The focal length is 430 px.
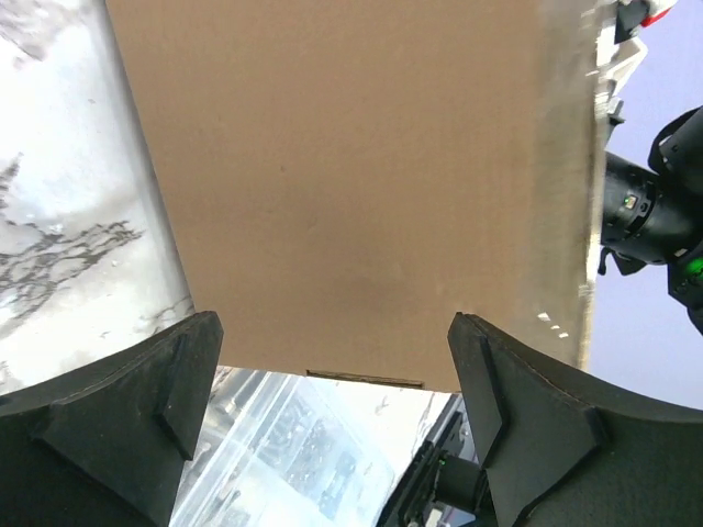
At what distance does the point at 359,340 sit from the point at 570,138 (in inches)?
4.43

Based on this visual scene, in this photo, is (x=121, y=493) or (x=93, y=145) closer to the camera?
(x=121, y=493)

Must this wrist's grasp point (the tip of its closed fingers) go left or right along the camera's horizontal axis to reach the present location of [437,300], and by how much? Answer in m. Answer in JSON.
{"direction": "right", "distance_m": 0.039}

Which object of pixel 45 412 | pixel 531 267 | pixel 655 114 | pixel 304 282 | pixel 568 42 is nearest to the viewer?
pixel 45 412

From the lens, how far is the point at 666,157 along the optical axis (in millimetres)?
262

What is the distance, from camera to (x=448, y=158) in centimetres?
14.5

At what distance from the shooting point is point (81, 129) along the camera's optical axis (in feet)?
0.607

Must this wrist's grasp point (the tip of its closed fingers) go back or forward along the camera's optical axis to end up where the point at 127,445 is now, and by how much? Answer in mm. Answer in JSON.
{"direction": "back", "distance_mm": 60}

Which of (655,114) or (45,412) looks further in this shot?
(655,114)

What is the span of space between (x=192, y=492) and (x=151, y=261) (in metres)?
0.134

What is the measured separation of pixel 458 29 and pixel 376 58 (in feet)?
0.088

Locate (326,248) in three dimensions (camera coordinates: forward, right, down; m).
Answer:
(0.176, -0.012, -0.008)

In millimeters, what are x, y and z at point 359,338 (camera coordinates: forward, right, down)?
(189, 2, 31)

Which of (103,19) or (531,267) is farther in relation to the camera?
(103,19)

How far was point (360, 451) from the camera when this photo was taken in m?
0.420

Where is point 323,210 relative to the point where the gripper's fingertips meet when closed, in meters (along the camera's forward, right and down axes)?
(0.020, -0.006, -0.042)

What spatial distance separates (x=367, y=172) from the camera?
15.6cm

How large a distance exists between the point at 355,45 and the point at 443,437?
0.571 m

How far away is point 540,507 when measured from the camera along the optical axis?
0.269 feet

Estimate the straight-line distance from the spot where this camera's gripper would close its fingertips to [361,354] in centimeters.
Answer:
4.8

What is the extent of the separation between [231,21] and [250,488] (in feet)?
0.886

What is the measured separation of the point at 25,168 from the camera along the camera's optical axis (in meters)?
0.170

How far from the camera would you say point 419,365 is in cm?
18.4

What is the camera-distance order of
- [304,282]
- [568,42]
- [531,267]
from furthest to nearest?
[304,282]
[531,267]
[568,42]

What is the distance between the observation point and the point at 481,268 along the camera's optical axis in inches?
6.24

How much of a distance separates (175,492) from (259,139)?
121 mm

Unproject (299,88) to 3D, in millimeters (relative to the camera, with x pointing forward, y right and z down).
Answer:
(151, -20, -64)
